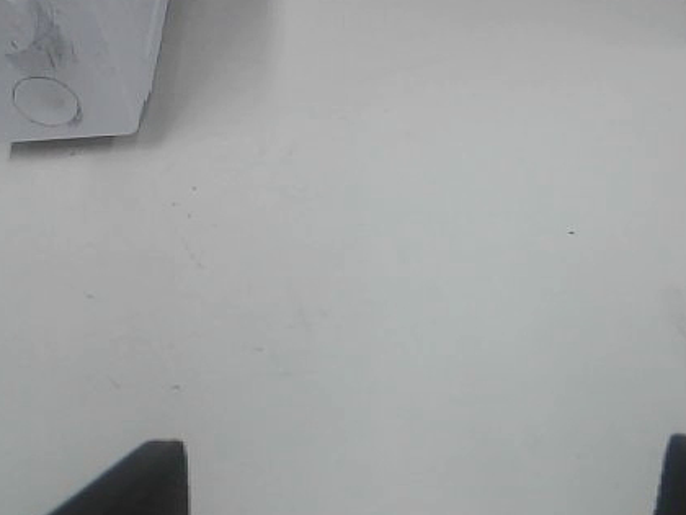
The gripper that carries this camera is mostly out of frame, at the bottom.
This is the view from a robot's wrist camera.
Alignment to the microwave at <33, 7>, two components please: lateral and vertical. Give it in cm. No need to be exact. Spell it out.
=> left: nineteen centimetres, then up: five centimetres
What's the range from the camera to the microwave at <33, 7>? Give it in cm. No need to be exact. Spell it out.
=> forty-three centimetres
